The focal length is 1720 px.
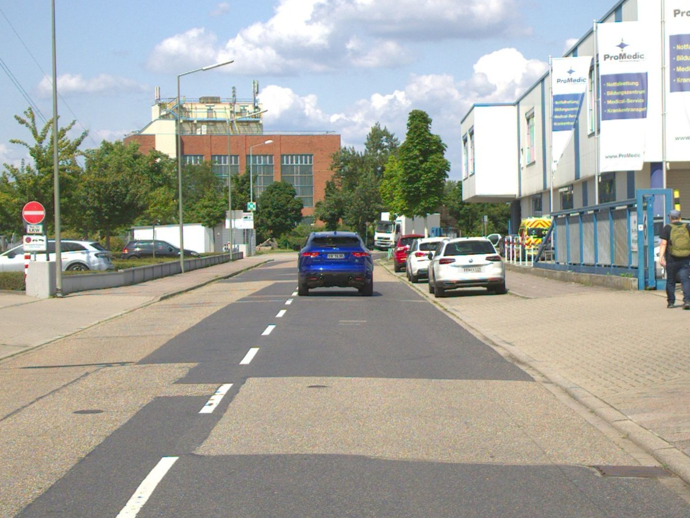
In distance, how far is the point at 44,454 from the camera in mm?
13022

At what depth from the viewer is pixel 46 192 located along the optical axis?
51619 millimetres

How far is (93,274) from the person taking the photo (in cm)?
4975

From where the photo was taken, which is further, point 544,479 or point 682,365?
point 682,365

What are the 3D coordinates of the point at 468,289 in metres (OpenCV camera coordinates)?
(3.13, 0.77, 43.64)

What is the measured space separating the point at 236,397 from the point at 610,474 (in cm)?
600

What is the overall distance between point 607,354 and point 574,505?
39.3ft

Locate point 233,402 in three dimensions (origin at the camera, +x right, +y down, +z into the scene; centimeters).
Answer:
(-108, 138, 1664)

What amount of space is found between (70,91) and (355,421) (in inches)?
1226

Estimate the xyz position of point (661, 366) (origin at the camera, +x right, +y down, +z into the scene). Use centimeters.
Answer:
(365, 123, 1984)

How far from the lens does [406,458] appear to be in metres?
12.6

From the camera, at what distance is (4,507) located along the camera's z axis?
10.3 m

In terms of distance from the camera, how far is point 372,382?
62.2ft

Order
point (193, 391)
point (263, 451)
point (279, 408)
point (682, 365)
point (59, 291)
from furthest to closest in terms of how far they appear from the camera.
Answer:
point (59, 291) → point (682, 365) → point (193, 391) → point (279, 408) → point (263, 451)

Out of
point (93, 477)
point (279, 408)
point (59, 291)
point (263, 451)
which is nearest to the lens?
point (93, 477)

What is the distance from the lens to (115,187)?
64283 millimetres

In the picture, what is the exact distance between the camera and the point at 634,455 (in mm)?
13177

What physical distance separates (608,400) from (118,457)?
242 inches

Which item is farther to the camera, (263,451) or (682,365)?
(682,365)

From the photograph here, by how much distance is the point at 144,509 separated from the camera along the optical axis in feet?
33.2

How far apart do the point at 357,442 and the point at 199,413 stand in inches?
103

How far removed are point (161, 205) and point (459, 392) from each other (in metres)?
48.8

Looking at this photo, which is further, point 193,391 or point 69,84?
point 69,84
